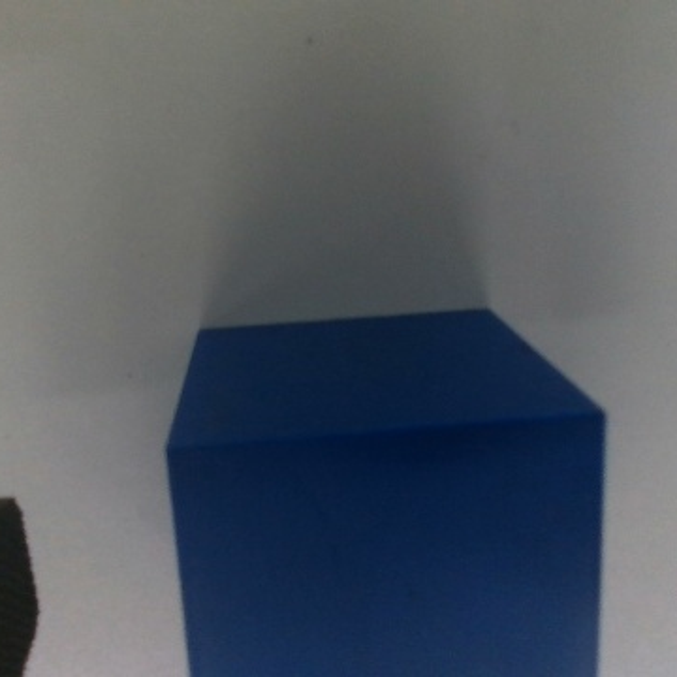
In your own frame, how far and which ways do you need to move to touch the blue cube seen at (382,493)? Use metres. 0.004 meters to the right, 0.014 meters up, 0.005 meters back.
